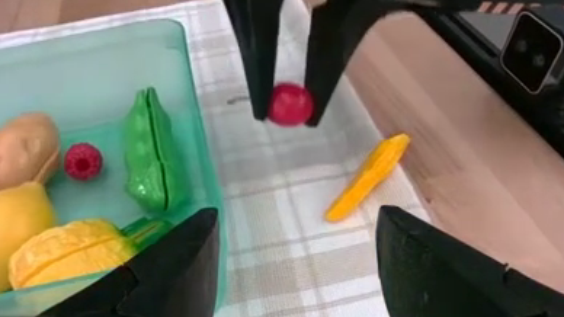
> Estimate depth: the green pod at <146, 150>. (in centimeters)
roughly 25.7 centimeters
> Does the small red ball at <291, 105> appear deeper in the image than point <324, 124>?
no
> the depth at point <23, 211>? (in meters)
roughly 0.222 meters
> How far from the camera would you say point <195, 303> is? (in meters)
roughly 0.085 meters
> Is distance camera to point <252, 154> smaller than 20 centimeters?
no
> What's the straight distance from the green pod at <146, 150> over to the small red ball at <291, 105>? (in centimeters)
roughly 8.4 centimeters
